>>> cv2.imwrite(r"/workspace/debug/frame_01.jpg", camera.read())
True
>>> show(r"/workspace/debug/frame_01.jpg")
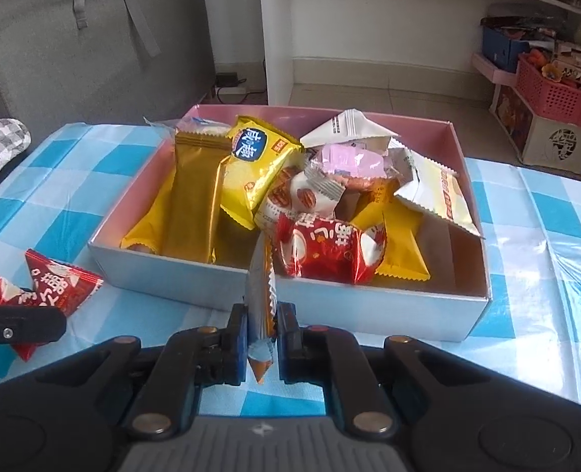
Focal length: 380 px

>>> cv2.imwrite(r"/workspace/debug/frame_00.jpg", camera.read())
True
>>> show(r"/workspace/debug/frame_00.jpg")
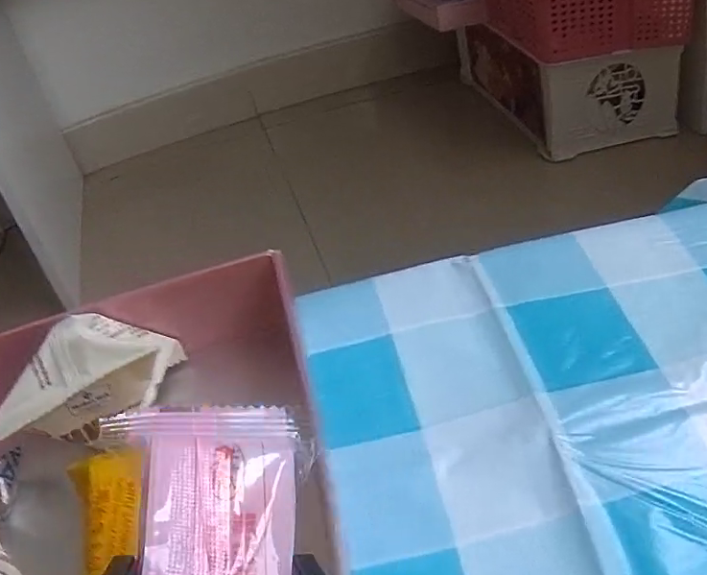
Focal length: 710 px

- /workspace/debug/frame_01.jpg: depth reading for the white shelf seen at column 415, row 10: 979 mm
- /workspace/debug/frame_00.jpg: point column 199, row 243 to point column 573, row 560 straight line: 813 mm
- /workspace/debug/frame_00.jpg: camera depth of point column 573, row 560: 229 mm
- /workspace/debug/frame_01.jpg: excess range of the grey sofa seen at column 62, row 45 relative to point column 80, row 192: 124 mm
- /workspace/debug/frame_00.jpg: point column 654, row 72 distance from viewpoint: 941 mm
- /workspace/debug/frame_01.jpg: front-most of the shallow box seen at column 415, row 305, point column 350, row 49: the shallow box seen at column 415, row 305
